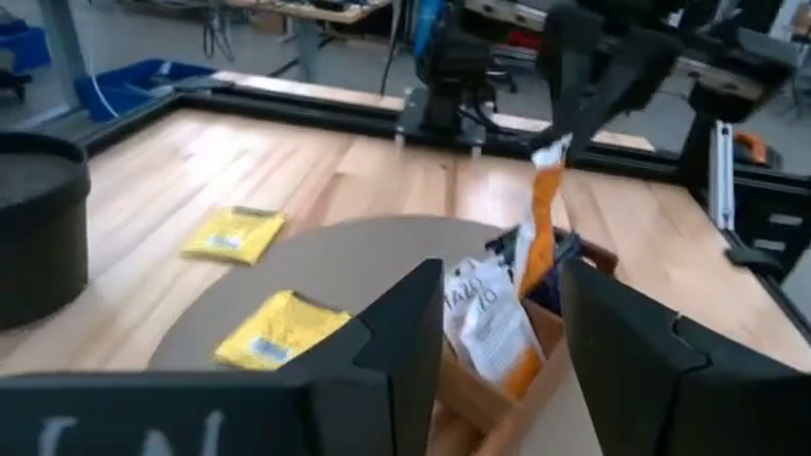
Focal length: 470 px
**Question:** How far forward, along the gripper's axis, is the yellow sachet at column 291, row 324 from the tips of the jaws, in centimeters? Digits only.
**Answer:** 18.5

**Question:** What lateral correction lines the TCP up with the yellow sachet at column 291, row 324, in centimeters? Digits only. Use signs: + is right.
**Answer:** -13.3

